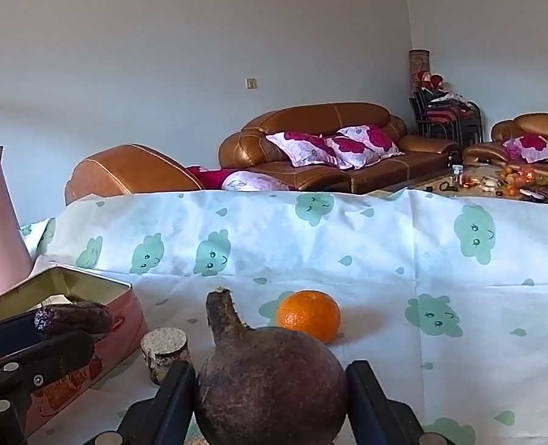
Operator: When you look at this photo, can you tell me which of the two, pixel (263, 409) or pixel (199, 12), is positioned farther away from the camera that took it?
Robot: Pixel (199, 12)
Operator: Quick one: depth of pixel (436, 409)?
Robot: 0.18 meters
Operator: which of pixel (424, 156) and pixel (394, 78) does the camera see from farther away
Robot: Pixel (394, 78)
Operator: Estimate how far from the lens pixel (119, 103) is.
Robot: 2.30 meters
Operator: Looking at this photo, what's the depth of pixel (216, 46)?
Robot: 2.66 meters
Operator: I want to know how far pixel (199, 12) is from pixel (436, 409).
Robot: 2.98 meters
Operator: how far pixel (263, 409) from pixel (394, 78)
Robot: 4.45 meters
